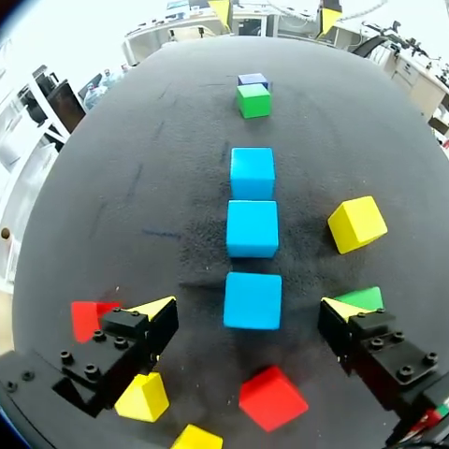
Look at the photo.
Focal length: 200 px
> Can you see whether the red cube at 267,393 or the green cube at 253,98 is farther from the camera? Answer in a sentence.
Of the red cube at 267,393 and the green cube at 253,98, the camera is farther from the green cube.
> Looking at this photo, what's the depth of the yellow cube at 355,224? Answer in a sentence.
The yellow cube at 355,224 sits 117 mm from the camera.
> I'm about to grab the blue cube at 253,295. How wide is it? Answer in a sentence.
The blue cube at 253,295 has a width of 30 mm.
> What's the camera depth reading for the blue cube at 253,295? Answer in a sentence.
Seen from the camera, the blue cube at 253,295 lies at a depth of 101 mm.
